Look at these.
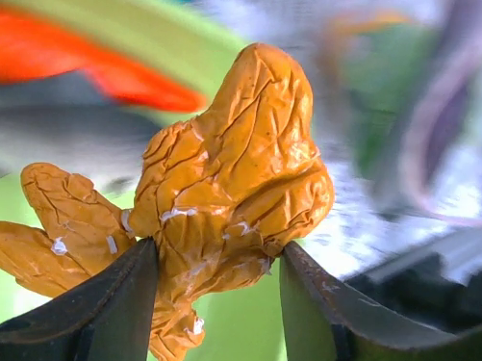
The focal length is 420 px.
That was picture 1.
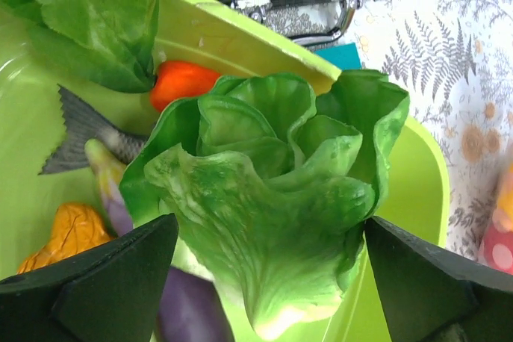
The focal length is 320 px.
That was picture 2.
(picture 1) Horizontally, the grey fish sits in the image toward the left.
